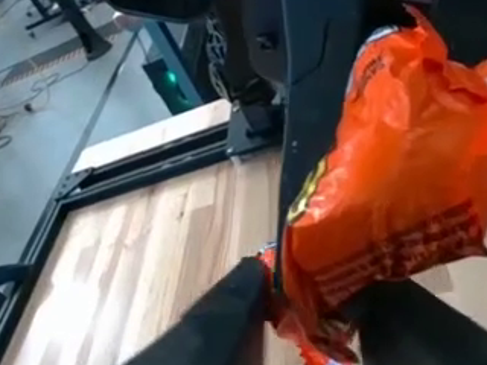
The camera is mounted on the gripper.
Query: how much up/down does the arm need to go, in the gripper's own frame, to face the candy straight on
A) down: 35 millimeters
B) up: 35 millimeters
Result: B) up: 35 millimeters
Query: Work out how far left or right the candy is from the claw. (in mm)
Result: Right: 8 millimeters.
